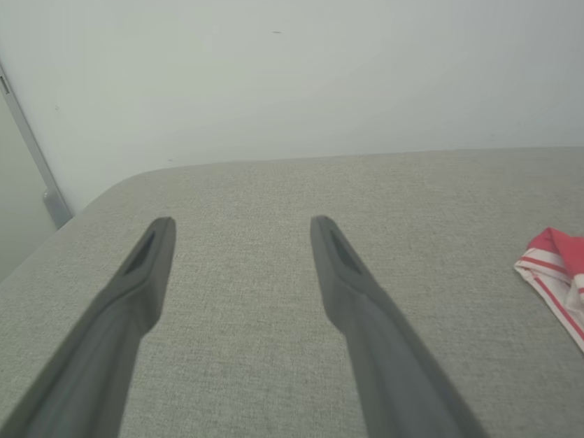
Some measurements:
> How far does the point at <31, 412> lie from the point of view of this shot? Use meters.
It's 0.050 meters away.
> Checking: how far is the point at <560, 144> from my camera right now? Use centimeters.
Maybe 64.4 centimeters.
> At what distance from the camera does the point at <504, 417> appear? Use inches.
Looks like 7.6 inches.
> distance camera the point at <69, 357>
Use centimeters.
Close to 5.9 centimeters.
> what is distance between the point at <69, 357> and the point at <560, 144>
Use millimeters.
Just about 803 millimeters.
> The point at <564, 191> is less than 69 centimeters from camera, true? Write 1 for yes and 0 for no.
1
